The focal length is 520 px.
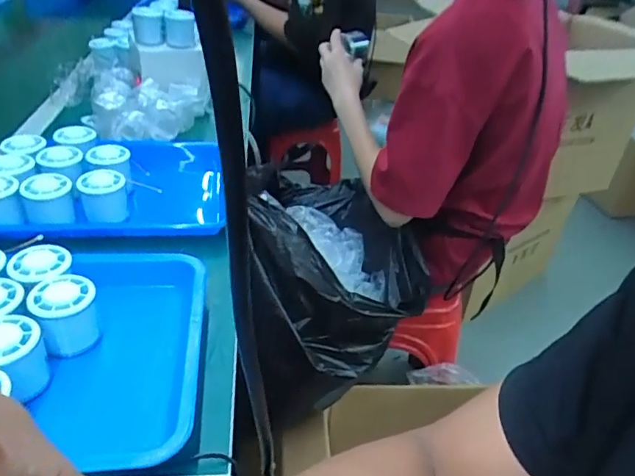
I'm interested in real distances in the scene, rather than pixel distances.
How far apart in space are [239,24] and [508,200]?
110.8 centimetres

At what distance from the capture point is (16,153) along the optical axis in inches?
27.68

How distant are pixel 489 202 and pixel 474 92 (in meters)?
0.19

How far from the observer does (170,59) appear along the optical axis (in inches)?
40.70

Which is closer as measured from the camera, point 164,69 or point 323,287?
point 323,287

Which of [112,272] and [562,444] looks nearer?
[562,444]

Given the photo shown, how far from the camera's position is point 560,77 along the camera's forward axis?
84.9 centimetres

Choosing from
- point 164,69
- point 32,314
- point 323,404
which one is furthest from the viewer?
point 164,69

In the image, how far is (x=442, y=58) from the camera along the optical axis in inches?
29.34

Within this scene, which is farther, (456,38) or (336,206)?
(336,206)

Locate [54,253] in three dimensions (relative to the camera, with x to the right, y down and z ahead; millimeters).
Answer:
(-267, 15, 534)

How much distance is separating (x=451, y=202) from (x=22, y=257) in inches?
24.22

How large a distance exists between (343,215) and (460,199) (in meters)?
0.28

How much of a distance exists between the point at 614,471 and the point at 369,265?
777 millimetres

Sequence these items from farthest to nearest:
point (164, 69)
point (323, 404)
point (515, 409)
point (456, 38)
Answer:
point (164, 69) → point (323, 404) → point (456, 38) → point (515, 409)

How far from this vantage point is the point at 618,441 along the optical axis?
236 millimetres

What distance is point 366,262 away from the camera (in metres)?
1.00

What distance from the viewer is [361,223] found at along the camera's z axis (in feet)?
3.18

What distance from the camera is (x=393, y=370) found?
1.50 metres

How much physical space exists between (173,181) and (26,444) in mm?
795

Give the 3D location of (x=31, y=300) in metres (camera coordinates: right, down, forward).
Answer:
(-0.262, 0.058, 0.481)

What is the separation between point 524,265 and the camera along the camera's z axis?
5.708 ft

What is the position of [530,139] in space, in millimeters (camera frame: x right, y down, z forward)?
(339, -157, 823)
